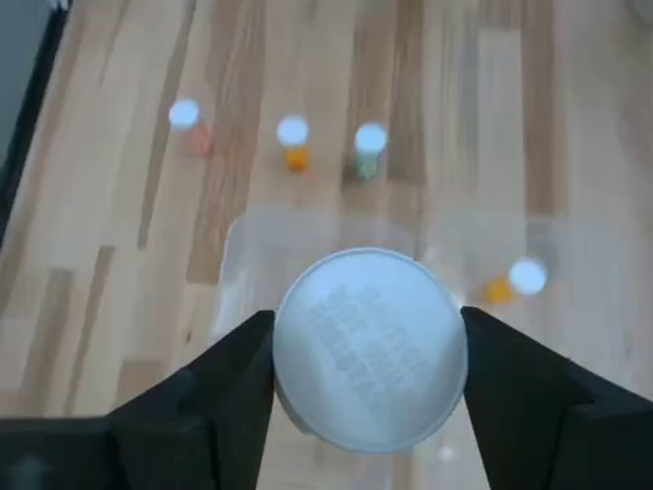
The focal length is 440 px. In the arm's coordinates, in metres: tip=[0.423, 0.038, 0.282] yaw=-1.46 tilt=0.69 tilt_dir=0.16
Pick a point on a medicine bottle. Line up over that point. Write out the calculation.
Medicine bottle: pixel (372, 346)
Spot straight below the gripper: (349, 322)
Gap right in the image ≈ 0.004 m
Gap up in the image ≈ -0.008 m
Image right, in the arm's axes = (cos(yaw), sin(yaw)) = (cos(-1.46), sin(-1.46)) = (0.111, -0.994)
Image up, in the arm's axes = (-sin(yaw), cos(yaw)) = (0.994, 0.111)
Move = gap right × image right + gap up × image up = 0.004 × (0.111, -0.994) + (-0.008) × (0.994, 0.111) = (-0.008, -0.005) m
New position = tip + move = (0.423, 0.038) + (-0.008, -0.005) = (0.415, 0.033) m
Distance to move = √((-0.008)² + (-0.005)²) = 0.009 m
Lined up before moving (within 0.02 m)? 0.009 < 0.02, so yes
